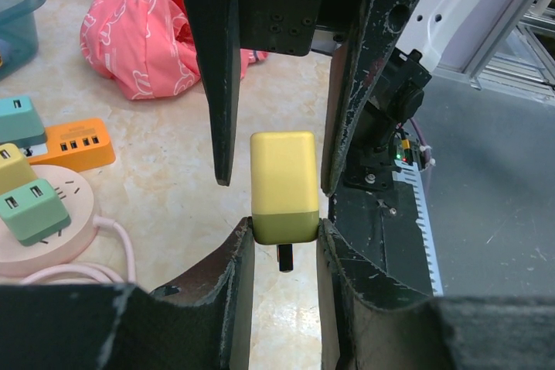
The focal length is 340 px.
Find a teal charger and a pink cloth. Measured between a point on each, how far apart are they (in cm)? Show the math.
Teal charger: at (29, 207), depth ≈ 25.9 cm
Pink cloth: at (137, 39), depth ≈ 41.0 cm
Offset in the image plane ≈ 19.9 cm
Depth offset = 41.0 − 25.9 = 15.1 cm
Distance = √(offset in the image plane² + depth offset²) = √(19.9² + 15.1²) = 25.0 cm
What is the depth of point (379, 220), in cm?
41.5
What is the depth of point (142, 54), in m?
0.414
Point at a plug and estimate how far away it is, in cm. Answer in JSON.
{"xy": [9, 114], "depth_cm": 31.1}
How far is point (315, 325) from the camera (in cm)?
32.5
